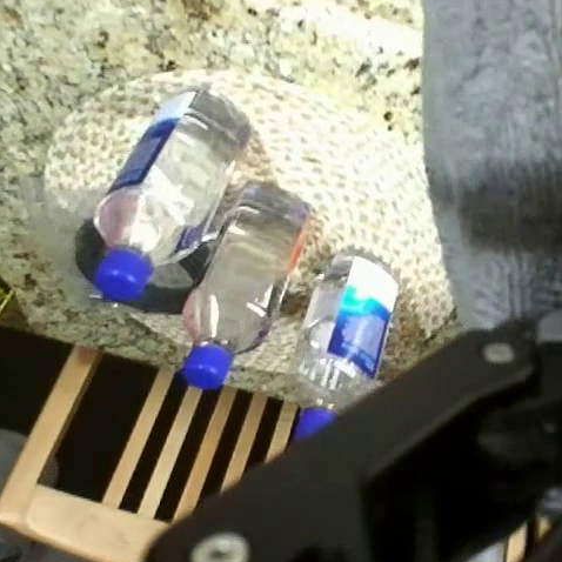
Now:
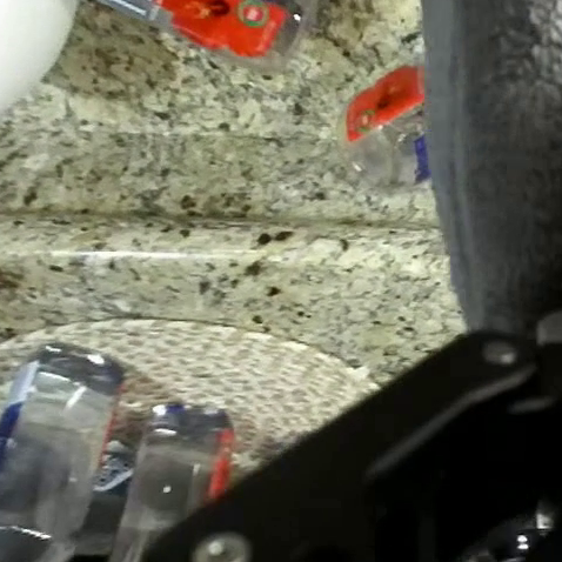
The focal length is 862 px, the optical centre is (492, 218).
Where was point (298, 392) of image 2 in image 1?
[381, 201]
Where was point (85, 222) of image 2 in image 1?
out of view
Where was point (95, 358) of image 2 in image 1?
[234, 113]
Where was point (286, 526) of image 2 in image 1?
on the gripper
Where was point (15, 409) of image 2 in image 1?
[170, 123]
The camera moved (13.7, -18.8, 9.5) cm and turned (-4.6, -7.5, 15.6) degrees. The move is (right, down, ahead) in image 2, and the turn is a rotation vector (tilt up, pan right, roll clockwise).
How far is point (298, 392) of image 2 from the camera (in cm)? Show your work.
In image 1: (381, 201)
Lens distortion: small
Corrected for the turn = (381, 201) rotated by (4.6, 7.5, -15.6) degrees = (483, 148)
Parallax in y = 148 - 392 = -244 px
Pixels from centre = 148 - 218 = -70 px
Depth = (focal length * move down - pixels from centre * move ahead) / parallax = (862 * (-18.8) - (-70) * 9.5) / (-244) = (-16205.6 - (-665)) / (-244) = -15540.6 / (-244) = 63.7 cm
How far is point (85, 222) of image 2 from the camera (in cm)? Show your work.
In image 1: out of view, so can't triangulate
Depth: about 53.9 cm
